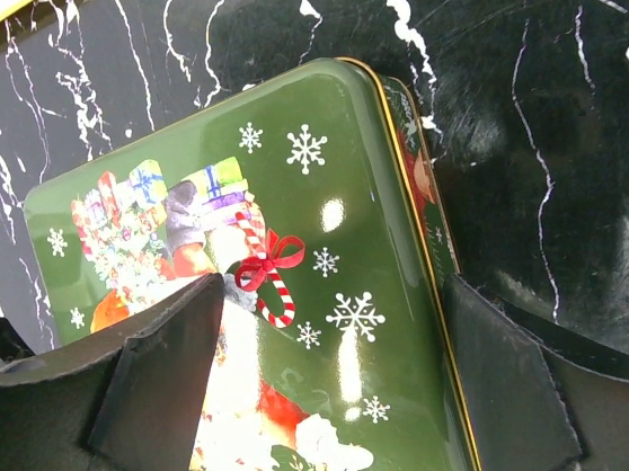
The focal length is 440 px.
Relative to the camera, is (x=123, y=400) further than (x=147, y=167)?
No

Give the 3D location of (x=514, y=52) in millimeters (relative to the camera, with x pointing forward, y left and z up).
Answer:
(153, -72, 66)

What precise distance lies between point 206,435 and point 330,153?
117 millimetres

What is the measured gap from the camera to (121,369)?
8.2 centimetres

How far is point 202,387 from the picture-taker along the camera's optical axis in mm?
128

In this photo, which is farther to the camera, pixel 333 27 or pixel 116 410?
pixel 333 27

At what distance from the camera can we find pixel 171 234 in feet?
0.521

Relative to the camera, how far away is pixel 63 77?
0.850ft

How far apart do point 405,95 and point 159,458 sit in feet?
0.439

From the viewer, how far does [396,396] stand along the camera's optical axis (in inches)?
5.17

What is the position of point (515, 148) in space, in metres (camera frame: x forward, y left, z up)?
(0.159, -0.075, 0.032)

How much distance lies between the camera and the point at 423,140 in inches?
6.55

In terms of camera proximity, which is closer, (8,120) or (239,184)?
(239,184)

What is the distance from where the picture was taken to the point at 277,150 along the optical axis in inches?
5.27

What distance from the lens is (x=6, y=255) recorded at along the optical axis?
1.067 ft

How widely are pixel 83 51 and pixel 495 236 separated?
237mm

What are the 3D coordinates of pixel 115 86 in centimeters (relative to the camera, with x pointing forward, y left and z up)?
(24.2, 10.8, 8.1)

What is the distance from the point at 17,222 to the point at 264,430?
0.254 meters

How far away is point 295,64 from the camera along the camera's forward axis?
0.192 m

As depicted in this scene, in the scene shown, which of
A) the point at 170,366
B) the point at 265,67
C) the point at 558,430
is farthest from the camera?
the point at 265,67

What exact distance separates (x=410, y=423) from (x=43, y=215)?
0.557ft

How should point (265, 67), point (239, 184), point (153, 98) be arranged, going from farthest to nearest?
point (153, 98) > point (265, 67) > point (239, 184)

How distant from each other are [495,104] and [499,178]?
28 millimetres
